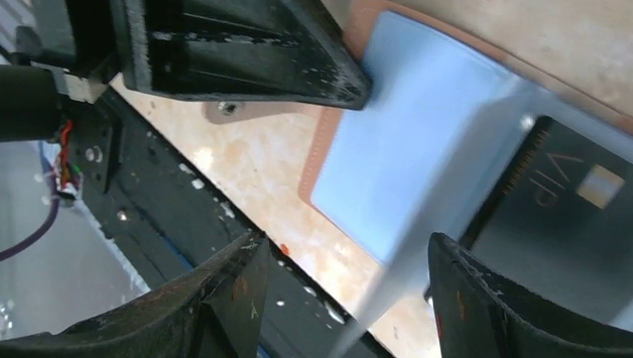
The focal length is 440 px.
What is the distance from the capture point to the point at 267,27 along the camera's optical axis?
150 mm

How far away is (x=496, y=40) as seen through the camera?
15.0 centimetres

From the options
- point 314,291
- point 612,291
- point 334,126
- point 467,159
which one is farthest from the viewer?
point 314,291

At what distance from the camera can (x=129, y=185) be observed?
35.1 centimetres

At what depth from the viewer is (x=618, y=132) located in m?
0.125

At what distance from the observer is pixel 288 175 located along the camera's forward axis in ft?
0.771

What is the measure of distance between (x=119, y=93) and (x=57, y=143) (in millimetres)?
115

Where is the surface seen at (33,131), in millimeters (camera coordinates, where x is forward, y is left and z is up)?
(377, 230, 39)

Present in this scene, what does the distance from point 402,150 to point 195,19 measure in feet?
0.299

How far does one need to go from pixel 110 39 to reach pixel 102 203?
0.884 feet

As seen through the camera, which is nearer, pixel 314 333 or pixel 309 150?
pixel 309 150

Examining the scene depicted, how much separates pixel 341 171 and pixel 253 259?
0.085 metres

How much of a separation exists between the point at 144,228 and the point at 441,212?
247 millimetres

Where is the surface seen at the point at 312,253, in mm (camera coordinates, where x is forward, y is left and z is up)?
(231, 1, -39)

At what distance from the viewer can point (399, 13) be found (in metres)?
0.166

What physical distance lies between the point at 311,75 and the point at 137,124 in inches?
8.45

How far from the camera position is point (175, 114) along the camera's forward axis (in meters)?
0.300

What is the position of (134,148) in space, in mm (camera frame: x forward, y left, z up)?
(339, 135, 23)

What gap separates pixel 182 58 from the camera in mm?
160

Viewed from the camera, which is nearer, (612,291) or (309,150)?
(612,291)

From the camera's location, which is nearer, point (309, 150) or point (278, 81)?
point (278, 81)

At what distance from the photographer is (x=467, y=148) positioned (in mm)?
159

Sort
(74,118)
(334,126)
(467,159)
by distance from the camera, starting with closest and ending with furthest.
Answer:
1. (467,159)
2. (334,126)
3. (74,118)
